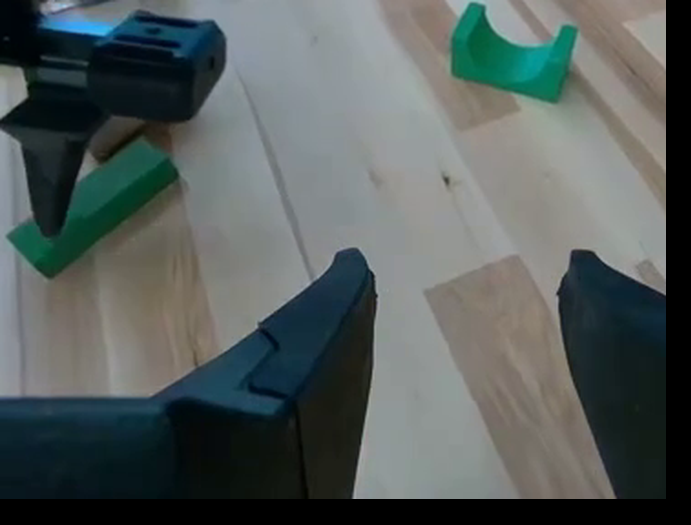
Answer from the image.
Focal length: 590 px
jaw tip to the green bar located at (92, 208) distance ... 8.6 inches
